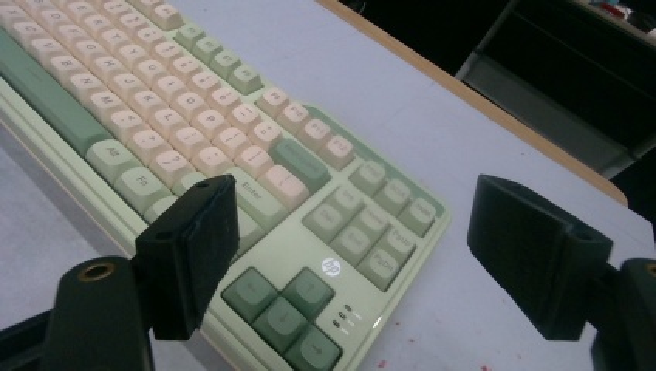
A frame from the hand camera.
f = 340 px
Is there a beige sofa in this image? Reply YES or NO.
NO.
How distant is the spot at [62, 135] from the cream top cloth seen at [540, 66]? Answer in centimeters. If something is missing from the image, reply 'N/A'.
N/A
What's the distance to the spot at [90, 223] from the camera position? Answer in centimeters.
17.2 centimetres.
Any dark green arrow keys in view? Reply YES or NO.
YES.
